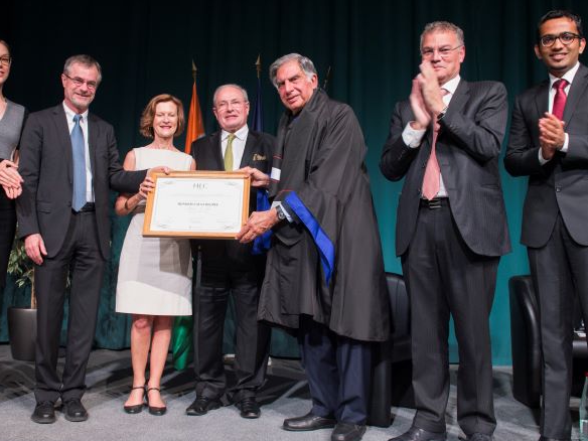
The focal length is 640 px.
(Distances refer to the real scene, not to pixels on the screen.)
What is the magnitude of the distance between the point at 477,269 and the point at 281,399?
4.85 ft

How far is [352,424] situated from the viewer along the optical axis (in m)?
2.68

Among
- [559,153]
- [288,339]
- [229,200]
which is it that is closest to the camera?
[559,153]

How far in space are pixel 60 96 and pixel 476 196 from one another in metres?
4.32

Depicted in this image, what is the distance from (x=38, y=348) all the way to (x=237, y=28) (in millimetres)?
3684

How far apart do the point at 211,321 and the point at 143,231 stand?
591mm

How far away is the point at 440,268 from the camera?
2591 mm

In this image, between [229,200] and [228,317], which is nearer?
[229,200]

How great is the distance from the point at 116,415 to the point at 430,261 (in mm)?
1610

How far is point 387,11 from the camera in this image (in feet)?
17.9

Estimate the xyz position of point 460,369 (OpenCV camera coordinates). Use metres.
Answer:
(0.65, 0.58, 2.60)

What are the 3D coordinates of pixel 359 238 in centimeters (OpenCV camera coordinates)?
(27, 7, 271)

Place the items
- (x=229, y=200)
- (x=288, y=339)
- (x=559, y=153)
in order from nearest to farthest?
(x=559, y=153), (x=229, y=200), (x=288, y=339)

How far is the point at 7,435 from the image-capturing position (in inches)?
101

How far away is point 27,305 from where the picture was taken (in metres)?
5.47

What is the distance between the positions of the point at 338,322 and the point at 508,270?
2944 mm

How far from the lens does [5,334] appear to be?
18.0 feet

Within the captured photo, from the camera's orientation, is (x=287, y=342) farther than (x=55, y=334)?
Yes

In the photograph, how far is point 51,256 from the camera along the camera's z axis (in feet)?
9.20

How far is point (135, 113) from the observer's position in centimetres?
563

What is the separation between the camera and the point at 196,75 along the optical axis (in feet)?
18.5

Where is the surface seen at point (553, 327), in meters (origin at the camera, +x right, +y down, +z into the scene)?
(0.95, 0.39, 2.46)
